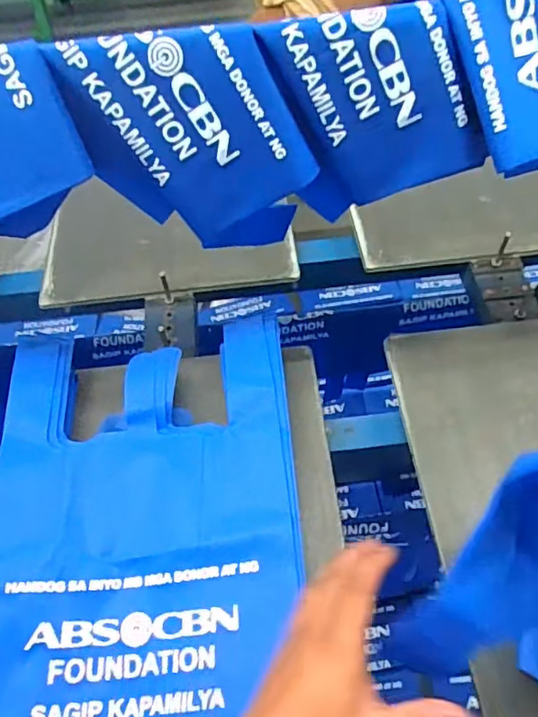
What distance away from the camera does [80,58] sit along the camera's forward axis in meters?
0.490

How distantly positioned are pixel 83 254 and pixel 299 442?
1.560 feet

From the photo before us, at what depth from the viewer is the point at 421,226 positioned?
3.112 feet

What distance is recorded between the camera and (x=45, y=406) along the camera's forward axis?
2.232ft

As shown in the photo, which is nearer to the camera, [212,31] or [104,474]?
[212,31]

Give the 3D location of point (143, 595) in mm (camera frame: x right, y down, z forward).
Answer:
(-129, 242, 576)

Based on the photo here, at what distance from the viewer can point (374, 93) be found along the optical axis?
521 millimetres

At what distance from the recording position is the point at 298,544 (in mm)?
574

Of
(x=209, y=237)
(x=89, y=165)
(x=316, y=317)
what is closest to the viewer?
(x=89, y=165)

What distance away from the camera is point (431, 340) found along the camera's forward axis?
0.780m

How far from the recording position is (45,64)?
0.489m

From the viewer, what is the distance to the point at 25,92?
0.493 meters

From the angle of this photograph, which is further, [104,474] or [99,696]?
[104,474]

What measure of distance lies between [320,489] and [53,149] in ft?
1.521

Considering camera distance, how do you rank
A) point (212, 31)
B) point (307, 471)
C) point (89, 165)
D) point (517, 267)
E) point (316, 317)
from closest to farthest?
point (212, 31) < point (89, 165) < point (307, 471) < point (517, 267) < point (316, 317)

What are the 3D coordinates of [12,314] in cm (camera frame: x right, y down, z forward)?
(-44.1, -7.5, 96.8)

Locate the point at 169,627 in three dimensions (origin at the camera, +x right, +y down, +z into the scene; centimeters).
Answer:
(-10.0, 26.9, 56.3)

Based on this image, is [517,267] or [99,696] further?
[517,267]

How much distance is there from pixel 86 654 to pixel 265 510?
0.220 metres

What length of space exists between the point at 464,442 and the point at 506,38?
17.27 inches

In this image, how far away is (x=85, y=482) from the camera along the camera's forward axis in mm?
633

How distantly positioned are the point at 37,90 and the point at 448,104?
373mm

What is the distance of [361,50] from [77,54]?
0.814 ft
